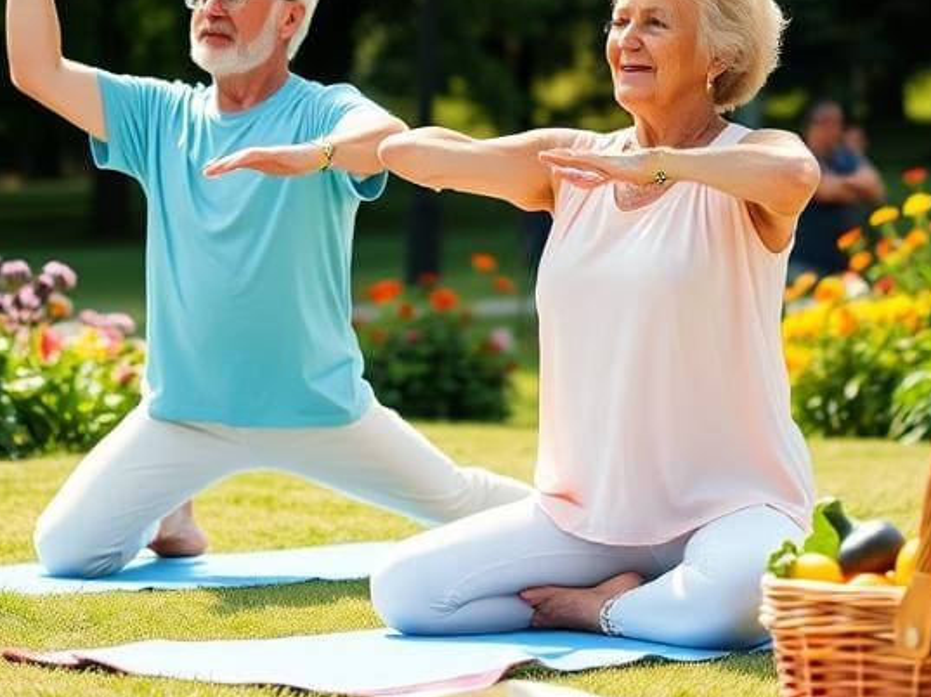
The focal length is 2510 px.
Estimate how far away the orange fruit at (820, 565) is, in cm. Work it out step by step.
Opposite edges: (790, 571), (844, 575)
True size ~ 10.6 cm
Apparent size = sqrt((844 - 790)**2 + (575 - 571)**2) = 54 px
Distance from the camera = focal length * true size / apparent size = 2510 * 10.6 / 54 = 492.7 cm
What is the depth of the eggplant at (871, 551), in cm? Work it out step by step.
Opposite edges: (839, 545), (903, 545)
True size ~ 12.3 cm
Apparent size = 903 - 839 = 64 px
Distance from the camera = focal length * true size / apparent size = 2510 * 12.3 / 64 = 482.4 cm
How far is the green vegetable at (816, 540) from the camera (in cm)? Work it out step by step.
Opposite edges: (768, 570), (844, 570)
True size ~ 15.2 cm
Apparent size = 844 - 768 = 76 px
Distance from the camera = focal length * true size / apparent size = 2510 * 15.2 / 76 = 502.0 cm
